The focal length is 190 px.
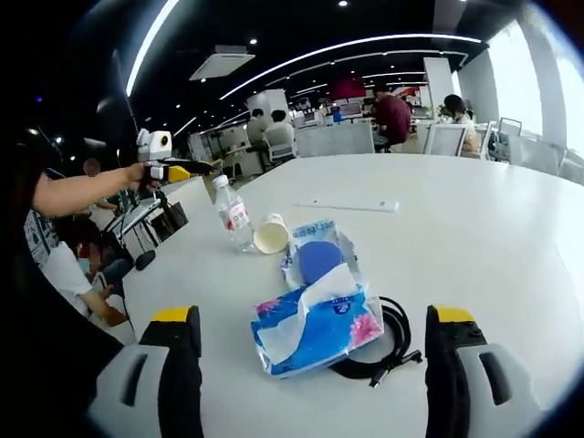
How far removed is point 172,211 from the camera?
84.8 centimetres

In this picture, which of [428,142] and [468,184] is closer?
[468,184]

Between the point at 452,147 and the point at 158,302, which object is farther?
the point at 452,147

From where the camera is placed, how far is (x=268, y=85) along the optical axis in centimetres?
462.6

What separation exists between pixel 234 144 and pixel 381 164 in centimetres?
526.1

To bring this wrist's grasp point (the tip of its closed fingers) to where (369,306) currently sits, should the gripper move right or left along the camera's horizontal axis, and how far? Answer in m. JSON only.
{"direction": "right", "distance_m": 0.055}

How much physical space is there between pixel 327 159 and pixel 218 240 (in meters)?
0.779

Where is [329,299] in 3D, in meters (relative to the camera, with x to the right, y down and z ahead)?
(0.021, 0.083, 0.196)

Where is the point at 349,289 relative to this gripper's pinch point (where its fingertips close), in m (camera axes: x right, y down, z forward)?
(0.029, 0.016, 0.066)

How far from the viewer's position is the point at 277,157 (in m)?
3.034

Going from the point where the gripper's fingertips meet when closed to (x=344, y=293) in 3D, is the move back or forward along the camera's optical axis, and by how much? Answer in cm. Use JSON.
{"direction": "forward", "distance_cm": 6.7}

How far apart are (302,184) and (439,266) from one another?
0.593 m

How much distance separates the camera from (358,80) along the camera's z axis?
2.593m

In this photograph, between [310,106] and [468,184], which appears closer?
[468,184]

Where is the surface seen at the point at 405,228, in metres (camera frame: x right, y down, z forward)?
(0.202, 0.013, 0.377)

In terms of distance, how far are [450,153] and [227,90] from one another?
213.17 inches

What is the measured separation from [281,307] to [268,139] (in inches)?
122.89

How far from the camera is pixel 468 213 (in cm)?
35.9

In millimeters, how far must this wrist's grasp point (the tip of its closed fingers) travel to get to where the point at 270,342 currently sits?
91

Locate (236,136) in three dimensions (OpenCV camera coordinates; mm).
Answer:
(-2124, -2469, 4869)

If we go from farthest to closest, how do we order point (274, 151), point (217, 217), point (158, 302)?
point (274, 151), point (217, 217), point (158, 302)

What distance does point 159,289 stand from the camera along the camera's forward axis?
0.358 meters

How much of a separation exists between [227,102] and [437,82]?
5904mm

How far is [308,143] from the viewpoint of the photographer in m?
1.384

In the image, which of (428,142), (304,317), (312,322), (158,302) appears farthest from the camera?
(428,142)

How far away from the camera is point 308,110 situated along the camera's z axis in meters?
3.387

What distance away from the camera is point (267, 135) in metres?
2.876
